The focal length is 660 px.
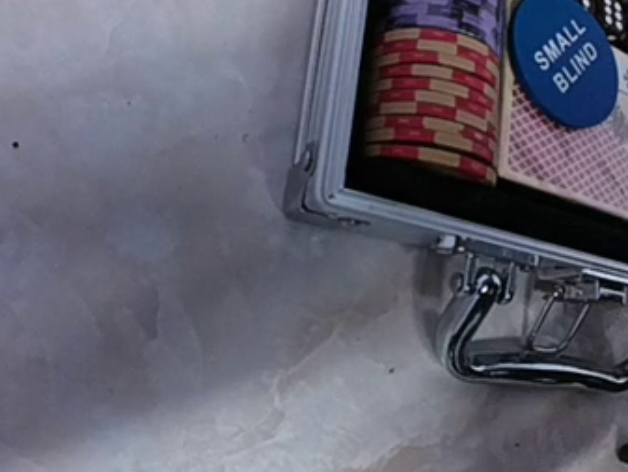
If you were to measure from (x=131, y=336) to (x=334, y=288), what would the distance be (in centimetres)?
6.0

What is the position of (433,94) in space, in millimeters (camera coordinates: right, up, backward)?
(30, 36, -162)

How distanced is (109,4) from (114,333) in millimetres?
91

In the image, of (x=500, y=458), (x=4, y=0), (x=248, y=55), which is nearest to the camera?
(x=4, y=0)

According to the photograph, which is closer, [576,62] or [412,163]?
[412,163]

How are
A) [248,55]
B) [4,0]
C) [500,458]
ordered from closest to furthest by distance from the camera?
1. [4,0]
2. [248,55]
3. [500,458]

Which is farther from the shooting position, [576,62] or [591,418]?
[591,418]

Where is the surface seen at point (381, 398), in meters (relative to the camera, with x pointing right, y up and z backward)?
(0.020, -0.049, -0.194)

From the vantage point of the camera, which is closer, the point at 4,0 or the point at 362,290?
the point at 4,0

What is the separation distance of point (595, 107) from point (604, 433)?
0.409 feet

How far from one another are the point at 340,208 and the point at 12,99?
0.09 m

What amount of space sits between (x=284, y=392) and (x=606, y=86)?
14.6 cm

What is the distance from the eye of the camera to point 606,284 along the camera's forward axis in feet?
0.67

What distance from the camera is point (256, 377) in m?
0.18

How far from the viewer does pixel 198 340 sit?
0.573 feet

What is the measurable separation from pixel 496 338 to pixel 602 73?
0.10m

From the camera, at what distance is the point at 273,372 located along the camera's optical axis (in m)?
0.18

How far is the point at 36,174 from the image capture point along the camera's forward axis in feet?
0.53

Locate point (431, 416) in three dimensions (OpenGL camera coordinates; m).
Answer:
(0.037, -0.057, -0.201)

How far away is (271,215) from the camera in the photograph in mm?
187

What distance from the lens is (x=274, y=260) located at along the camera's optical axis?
186mm

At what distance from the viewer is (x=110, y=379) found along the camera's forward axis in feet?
0.54

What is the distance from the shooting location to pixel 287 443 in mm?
181
